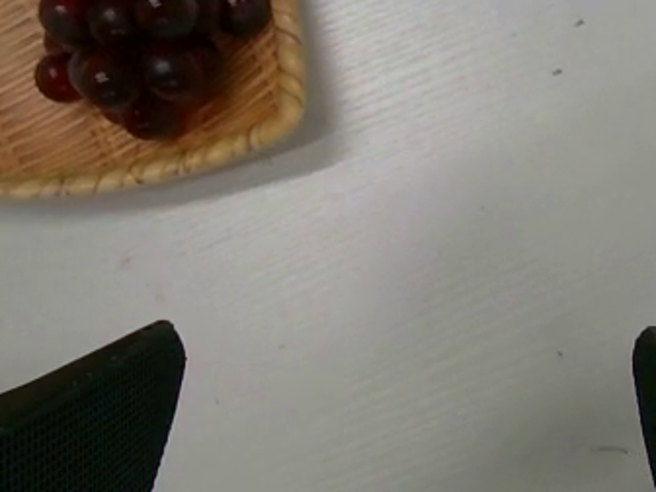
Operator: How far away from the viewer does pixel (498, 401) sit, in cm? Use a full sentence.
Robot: Looking through the camera, pixel (498, 401) is about 31.6 centimeters away.
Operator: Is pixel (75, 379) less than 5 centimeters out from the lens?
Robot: No.
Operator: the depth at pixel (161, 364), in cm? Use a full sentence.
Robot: Along the camera's viewing axis, pixel (161, 364) is 14.6 centimeters out.
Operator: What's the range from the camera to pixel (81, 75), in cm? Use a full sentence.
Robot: Pixel (81, 75) has a depth from the camera of 27.5 centimeters.
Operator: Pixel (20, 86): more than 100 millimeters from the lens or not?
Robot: Yes.
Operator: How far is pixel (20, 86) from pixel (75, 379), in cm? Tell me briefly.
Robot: Straight-line distance, pixel (20, 86) to pixel (75, 379): 25.0 centimeters.
